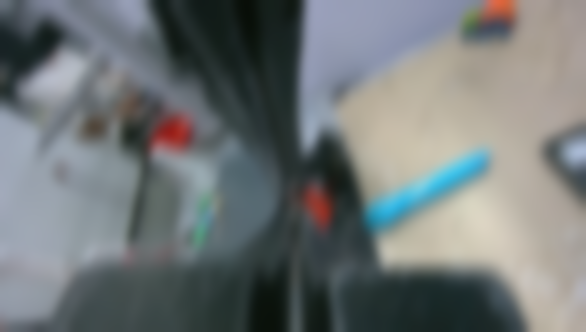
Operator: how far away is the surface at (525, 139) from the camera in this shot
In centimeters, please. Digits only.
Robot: 51.0
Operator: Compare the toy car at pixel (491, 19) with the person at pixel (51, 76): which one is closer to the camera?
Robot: toy car
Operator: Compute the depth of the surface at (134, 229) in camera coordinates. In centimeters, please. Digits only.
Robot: 270.0
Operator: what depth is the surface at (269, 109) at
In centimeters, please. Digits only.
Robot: 13.0
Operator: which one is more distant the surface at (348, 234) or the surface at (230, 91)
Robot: surface at (348, 234)
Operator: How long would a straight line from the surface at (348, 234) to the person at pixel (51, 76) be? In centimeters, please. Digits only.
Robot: 160.7
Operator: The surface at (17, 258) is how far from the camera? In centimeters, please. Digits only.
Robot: 73.9
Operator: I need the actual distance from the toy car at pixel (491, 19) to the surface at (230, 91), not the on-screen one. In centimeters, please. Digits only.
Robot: 71.2
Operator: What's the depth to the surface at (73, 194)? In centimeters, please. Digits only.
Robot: 240.5
